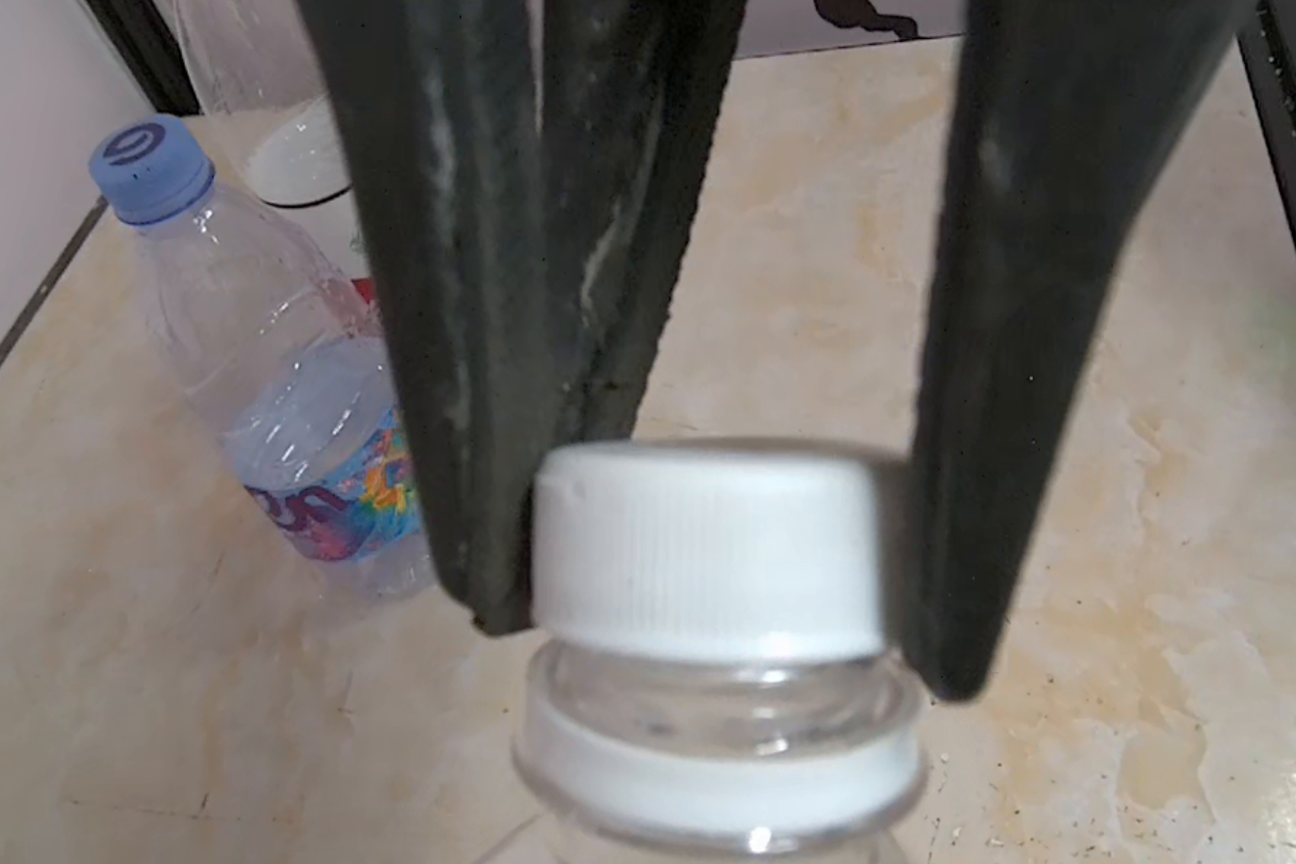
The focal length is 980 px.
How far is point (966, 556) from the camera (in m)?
0.062
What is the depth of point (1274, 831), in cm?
31.4
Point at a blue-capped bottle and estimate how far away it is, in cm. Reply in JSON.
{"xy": [274, 355], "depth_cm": 33.1}
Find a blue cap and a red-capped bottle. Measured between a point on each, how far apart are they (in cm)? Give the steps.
Blue cap: at (150, 162), depth ≈ 29.0 cm
Red-capped bottle: at (220, 15), depth ≈ 33.9 cm
Difference across the image ≈ 6.7 cm
Depth difference = 33.9 − 29.0 = 4.9 cm
Total distance = √(difference across the image² + depth difference²) = √(6.7² + 4.9²) = 8.3 cm
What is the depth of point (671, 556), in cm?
6.7
